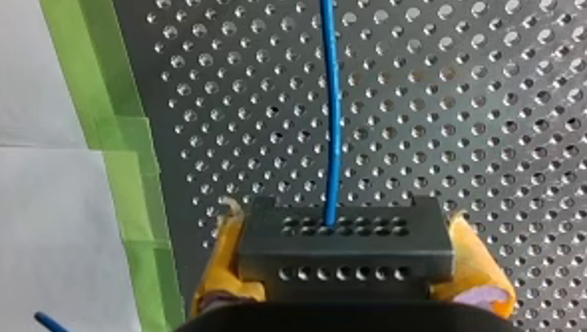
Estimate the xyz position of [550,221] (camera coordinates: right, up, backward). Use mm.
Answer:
(184, -40, -419)

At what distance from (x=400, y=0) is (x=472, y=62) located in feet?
0.199

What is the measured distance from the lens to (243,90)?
0.414 metres

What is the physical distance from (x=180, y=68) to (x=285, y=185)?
113 millimetres

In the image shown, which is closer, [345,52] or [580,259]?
[345,52]

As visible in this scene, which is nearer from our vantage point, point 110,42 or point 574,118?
point 574,118

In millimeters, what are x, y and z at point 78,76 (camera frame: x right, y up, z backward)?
(-150, 63, -431)

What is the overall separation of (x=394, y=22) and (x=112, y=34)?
0.189 metres

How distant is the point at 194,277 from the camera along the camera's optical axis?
0.500 metres

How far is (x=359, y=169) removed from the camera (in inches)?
16.79

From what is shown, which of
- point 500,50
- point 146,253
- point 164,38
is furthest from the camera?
point 146,253

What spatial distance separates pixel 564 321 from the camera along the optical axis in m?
0.457

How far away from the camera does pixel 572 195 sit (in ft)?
1.335

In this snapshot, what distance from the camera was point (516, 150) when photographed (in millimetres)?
398

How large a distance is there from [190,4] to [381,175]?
0.571ft

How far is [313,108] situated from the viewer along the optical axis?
0.411 meters

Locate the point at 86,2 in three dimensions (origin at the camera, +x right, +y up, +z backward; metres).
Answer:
(-0.135, 0.107, -0.403)

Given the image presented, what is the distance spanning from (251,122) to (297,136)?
0.034 m

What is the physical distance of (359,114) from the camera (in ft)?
1.332

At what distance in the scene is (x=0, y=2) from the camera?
0.415 metres

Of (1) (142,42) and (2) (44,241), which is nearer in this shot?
(1) (142,42)

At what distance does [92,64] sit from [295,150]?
152 millimetres

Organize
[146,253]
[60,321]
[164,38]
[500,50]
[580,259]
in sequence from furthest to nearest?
[60,321] → [146,253] → [580,259] → [164,38] → [500,50]
